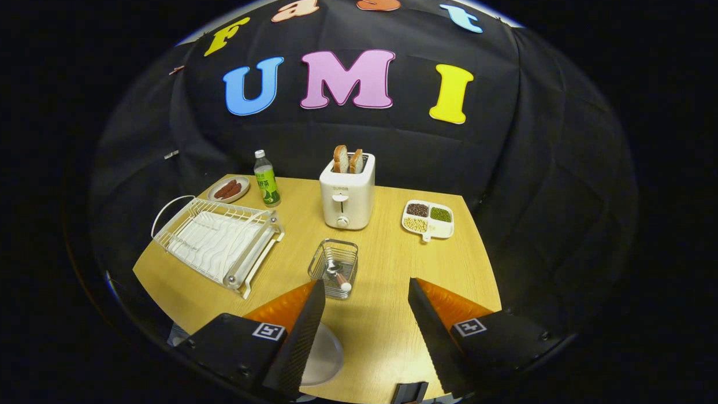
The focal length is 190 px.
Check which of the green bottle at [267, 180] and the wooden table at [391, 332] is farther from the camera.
green bottle

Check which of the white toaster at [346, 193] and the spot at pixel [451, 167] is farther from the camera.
spot at pixel [451, 167]

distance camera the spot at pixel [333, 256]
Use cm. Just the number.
36.8

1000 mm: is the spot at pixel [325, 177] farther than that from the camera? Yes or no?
No

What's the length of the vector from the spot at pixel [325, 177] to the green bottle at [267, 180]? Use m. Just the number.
0.220

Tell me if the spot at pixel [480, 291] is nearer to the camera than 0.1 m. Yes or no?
No

